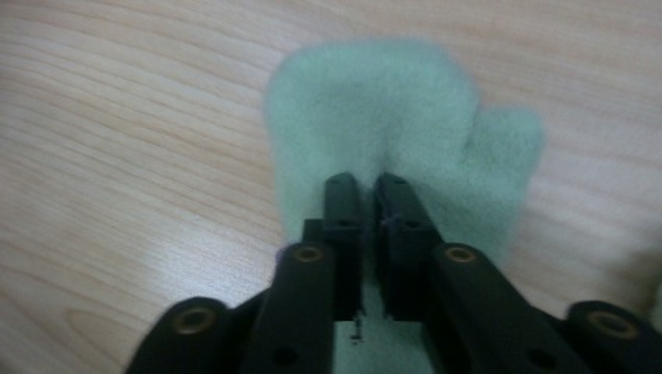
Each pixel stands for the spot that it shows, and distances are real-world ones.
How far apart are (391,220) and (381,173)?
1.01 inches

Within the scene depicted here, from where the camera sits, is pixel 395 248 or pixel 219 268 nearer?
pixel 395 248

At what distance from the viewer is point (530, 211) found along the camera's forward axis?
11.3 cm

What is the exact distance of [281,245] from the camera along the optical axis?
0.123 meters

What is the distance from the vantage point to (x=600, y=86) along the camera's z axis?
0.392 ft

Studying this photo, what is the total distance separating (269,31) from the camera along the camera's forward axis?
141 millimetres

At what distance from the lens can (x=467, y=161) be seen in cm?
9.9

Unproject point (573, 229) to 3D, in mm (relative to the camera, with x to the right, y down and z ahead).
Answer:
(81, 14, 112)

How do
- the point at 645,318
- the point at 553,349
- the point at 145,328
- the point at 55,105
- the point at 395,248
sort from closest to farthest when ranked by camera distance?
1. the point at 553,349
2. the point at 395,248
3. the point at 645,318
4. the point at 145,328
5. the point at 55,105

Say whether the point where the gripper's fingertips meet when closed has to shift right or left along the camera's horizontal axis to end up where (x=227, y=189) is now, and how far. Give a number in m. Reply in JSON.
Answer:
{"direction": "left", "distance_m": 0.049}

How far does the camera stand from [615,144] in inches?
4.54

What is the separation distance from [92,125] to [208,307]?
0.126 m

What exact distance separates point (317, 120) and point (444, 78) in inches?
1.62

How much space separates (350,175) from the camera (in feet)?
0.335

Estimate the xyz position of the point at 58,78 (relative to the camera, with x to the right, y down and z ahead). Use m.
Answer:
(-0.122, -0.048, 0.151)

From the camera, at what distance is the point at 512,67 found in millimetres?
125

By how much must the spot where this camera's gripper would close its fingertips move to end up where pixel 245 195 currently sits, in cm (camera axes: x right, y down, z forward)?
(-4.1, -0.3, 1.7)

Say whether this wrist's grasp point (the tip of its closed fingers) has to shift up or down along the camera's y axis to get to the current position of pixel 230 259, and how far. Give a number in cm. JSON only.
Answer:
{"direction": "down", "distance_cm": 2.1}

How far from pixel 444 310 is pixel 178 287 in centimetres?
10.1

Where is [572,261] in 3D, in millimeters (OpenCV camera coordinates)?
(79, 25, 111)

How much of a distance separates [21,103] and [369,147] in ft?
0.523

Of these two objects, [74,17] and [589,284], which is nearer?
[589,284]

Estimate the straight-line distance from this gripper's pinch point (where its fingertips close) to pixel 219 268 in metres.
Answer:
0.057

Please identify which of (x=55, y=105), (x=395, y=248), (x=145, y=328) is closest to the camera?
(x=395, y=248)

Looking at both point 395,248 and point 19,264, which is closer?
point 395,248

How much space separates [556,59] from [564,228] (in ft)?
0.202

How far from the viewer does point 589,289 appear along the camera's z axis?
0.356ft
